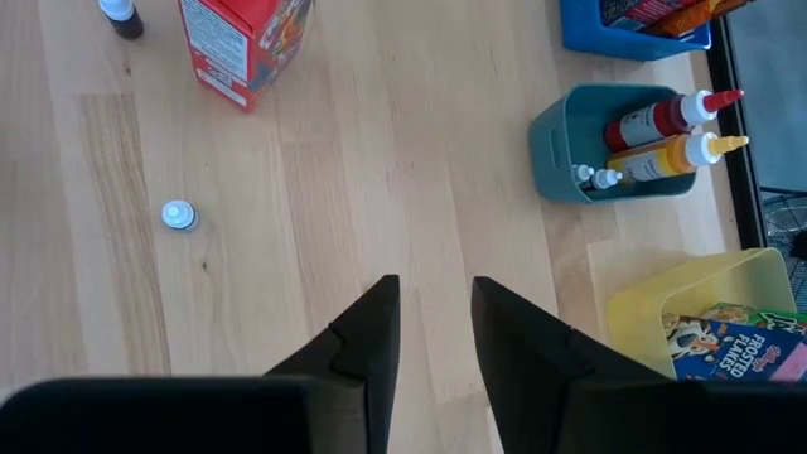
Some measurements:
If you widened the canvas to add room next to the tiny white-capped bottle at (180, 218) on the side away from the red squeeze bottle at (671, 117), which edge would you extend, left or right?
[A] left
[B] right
[A] left
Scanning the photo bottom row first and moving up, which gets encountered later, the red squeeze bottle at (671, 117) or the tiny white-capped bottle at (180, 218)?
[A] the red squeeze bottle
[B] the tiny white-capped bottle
[A] the red squeeze bottle
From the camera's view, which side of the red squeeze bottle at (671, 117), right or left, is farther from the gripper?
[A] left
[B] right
[B] right
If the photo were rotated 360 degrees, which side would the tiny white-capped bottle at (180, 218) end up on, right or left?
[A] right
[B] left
[B] left
